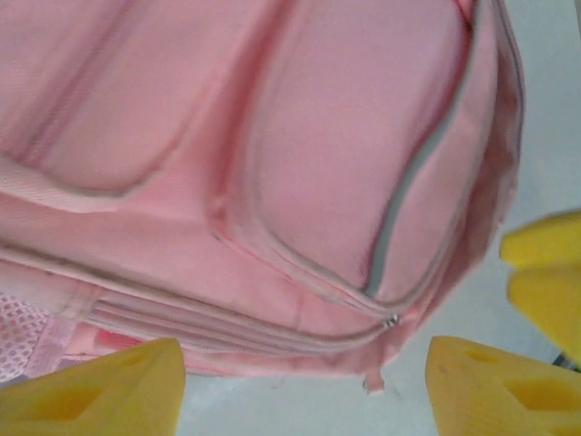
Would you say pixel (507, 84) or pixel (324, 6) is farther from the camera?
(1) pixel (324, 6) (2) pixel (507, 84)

(2) pixel (507, 84)

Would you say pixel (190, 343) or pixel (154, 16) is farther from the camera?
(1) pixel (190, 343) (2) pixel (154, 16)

(1) pixel (190, 343)

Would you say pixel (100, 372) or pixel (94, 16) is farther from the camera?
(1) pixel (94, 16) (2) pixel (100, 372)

(1) pixel (94, 16)

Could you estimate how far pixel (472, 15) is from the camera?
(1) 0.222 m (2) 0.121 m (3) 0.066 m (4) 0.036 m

(1) 0.222 m

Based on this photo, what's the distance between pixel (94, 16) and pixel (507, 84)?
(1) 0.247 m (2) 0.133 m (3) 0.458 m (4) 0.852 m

(1) 0.247 m

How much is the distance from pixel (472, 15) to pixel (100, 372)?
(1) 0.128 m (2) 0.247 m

(2) 0.247 m

